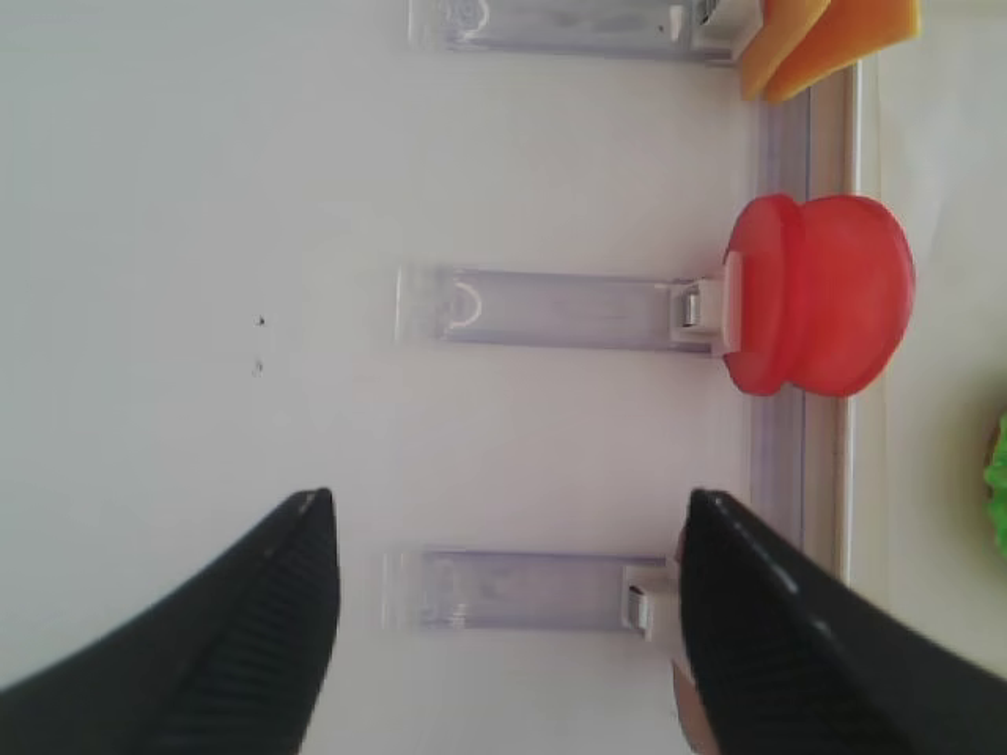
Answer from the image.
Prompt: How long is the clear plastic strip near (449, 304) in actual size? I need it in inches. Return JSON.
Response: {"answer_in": 5.0}

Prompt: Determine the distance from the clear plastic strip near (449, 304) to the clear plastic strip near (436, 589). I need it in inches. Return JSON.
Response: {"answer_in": 5.1}

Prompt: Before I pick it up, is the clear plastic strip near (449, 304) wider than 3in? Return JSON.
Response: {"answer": false}

